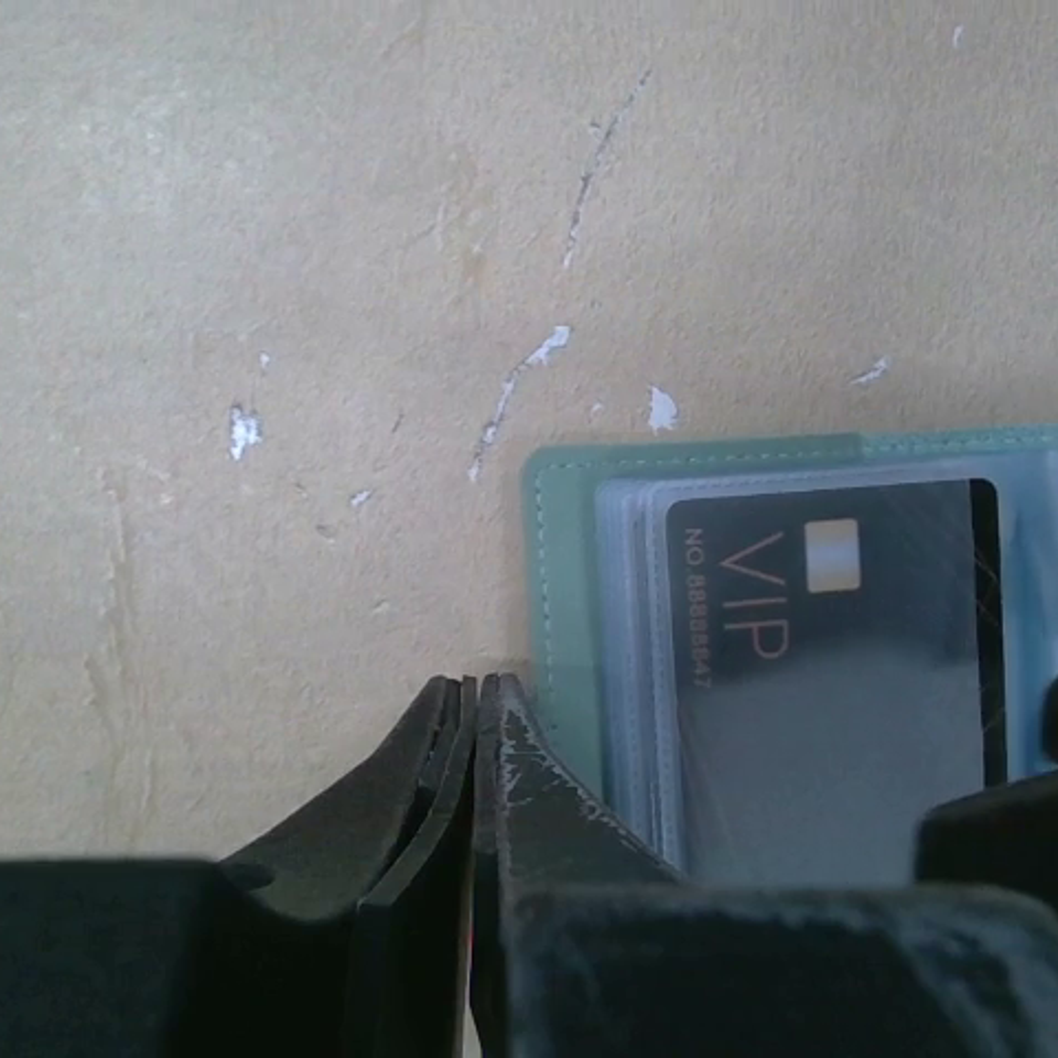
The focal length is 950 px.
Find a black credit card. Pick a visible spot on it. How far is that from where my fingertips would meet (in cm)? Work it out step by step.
Where the fingertips would meet: pixel (477, 698), depth ~ 14.8 cm
Black credit card: pixel (834, 583), depth ~ 14.6 cm
Ahead = object depth - fingertip depth = 14.6 - 14.8 = -0.2 cm
Right of the fingertips ~ 5.5 cm
Down from the fingertips ~ -1.8 cm
Total distance = sqrt(ahead**2 + right**2 + down**2) = sqrt((-0.2)**2 + 5.5**2 + (-1.8)**2) = 5.8 cm
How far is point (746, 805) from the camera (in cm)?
14.7
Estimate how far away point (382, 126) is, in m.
0.16
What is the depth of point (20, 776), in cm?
16.3
